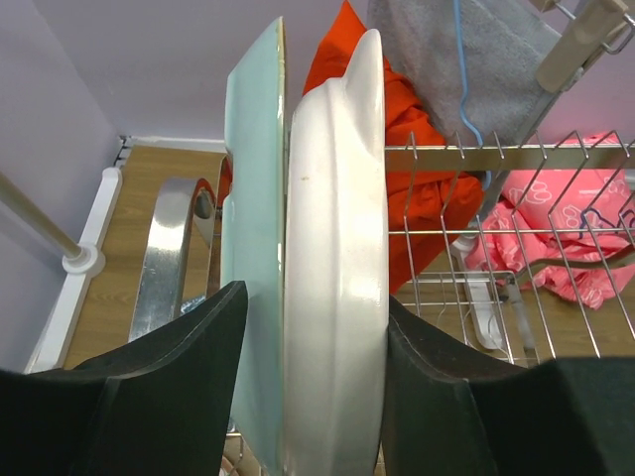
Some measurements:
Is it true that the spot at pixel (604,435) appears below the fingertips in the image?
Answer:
Yes.
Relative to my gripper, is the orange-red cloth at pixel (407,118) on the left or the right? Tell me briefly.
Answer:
The answer is right.
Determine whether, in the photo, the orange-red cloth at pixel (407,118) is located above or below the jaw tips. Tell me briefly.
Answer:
The orange-red cloth at pixel (407,118) appears above the jaw tips in the photo.
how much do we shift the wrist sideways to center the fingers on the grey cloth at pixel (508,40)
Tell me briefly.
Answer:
135 millimetres to the right, roughly.
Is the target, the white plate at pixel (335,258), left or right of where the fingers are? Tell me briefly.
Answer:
Right, as far as I can tell.
